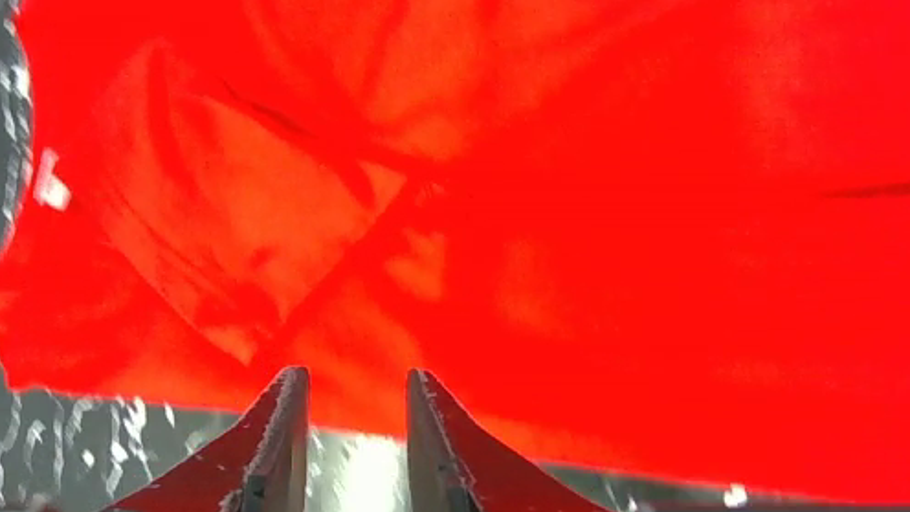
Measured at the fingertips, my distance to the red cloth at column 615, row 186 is 7.2 in.
